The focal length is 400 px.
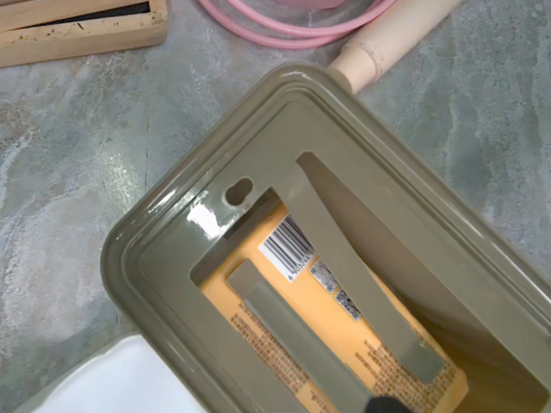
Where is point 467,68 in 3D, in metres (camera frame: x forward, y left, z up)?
(0.331, -0.129, 0.093)

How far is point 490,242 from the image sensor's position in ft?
0.674

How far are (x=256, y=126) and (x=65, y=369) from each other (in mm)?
172

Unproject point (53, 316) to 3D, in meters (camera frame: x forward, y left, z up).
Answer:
(0.220, 0.132, -0.062)

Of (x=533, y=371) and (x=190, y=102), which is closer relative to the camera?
(x=533, y=371)

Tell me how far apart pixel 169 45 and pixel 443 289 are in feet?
0.676

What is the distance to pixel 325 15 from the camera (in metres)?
0.302

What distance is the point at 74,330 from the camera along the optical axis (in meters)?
0.223

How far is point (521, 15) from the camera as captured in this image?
0.353m

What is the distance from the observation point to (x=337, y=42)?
0.302 m

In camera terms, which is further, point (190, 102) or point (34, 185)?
point (190, 102)

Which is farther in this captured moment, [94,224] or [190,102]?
[190,102]

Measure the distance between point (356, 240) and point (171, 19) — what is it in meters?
0.182

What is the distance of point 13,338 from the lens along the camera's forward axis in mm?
211

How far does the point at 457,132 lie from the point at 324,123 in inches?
6.40

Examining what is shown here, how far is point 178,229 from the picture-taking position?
16.8 centimetres

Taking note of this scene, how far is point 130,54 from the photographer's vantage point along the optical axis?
25.5 cm

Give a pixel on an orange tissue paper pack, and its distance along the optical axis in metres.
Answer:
(336, 314), 0.203 metres
